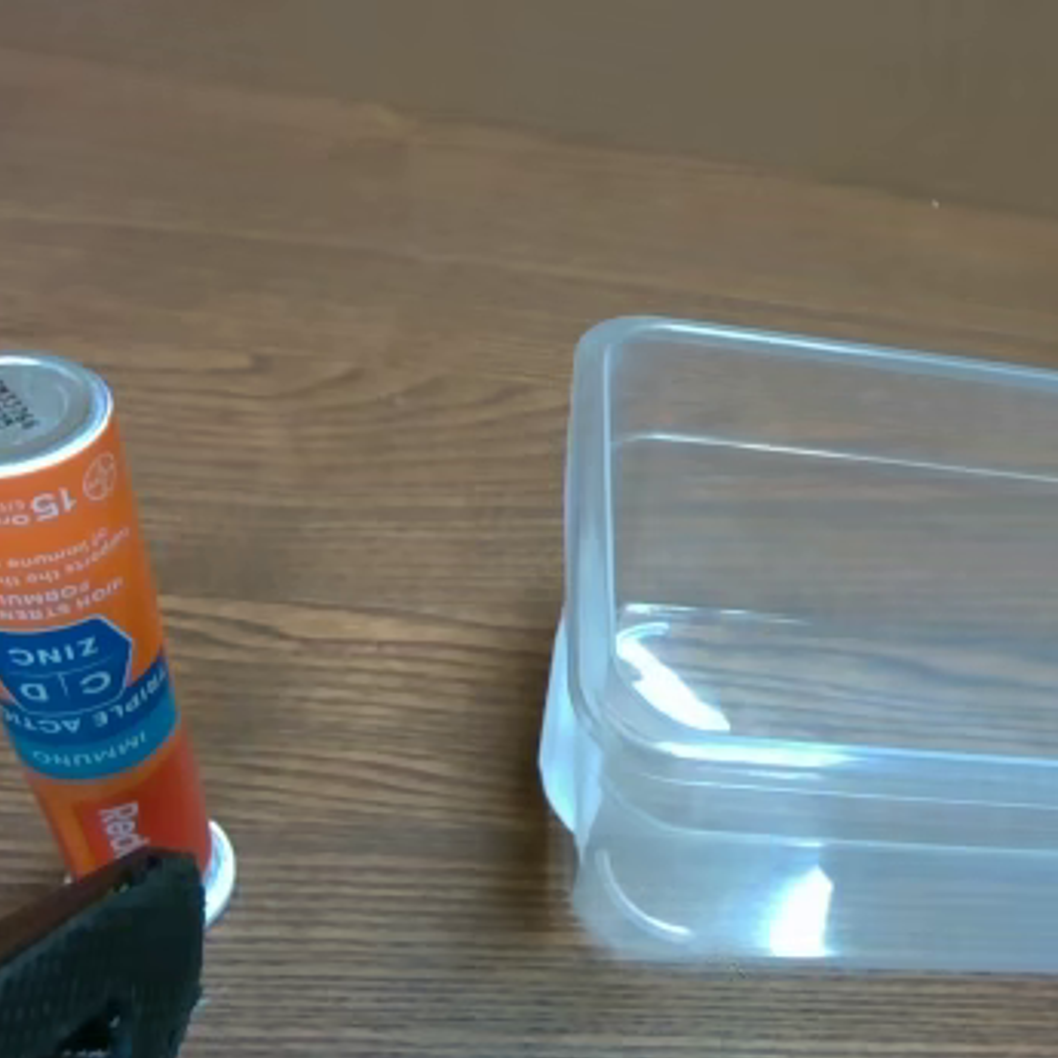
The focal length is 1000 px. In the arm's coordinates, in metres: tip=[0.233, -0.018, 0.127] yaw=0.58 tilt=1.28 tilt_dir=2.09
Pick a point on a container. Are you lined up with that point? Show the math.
Container: at (1010, 617)
Where the gripper would land if lowered straight down: below the picture
Error right in the picture ≈ 0.135 m
Error up in the picture ≈ 0.177 m
Picture right, in the arm's axes = (cos(yaw), sin(yaw)) = (cos(0.58), sin(0.58)) = (0.836, 0.548)
Picture up, in the arm's axes = (-sin(yaw), cos(yaw)) = (-0.548, 0.836)
Move = error right · picture right + error up · picture up = 0.135 · (0.836, 0.548) + 0.177 · (-0.548, 0.836) = (0.016, 0.222) m
Target = tip + move = (0.233, -0.018) + (0.016, 0.222) = (0.249, 0.204) m
Length of the move = √(0.016² + 0.222²) = 0.223 m
Lined up (within 0.02 m)? 0.223 ≥ 0.02, so no
